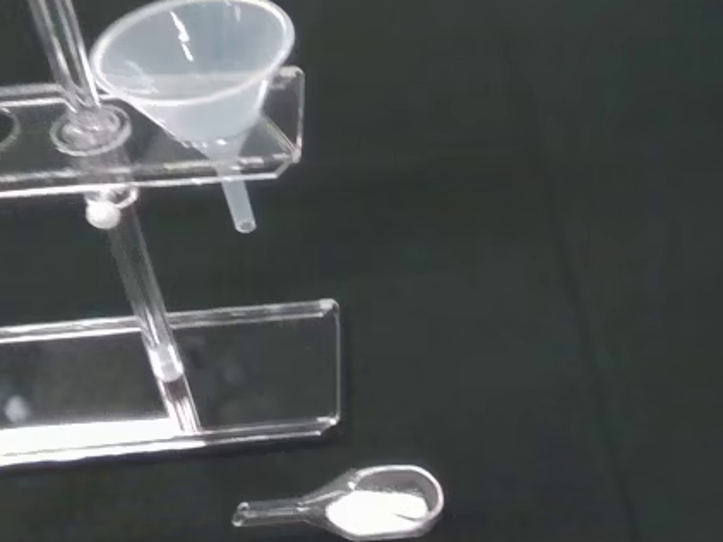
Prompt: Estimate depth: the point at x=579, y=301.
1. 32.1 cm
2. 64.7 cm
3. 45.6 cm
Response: 2. 64.7 cm

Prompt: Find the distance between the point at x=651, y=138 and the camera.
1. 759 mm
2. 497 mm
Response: 1. 759 mm

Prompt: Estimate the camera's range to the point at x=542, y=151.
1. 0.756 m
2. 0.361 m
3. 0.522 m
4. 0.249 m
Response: 1. 0.756 m

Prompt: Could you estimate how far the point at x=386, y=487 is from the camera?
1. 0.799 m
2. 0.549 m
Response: 2. 0.549 m

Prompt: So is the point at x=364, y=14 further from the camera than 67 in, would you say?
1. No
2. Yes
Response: 1. No

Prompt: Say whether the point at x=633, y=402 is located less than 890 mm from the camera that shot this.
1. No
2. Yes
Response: 2. Yes

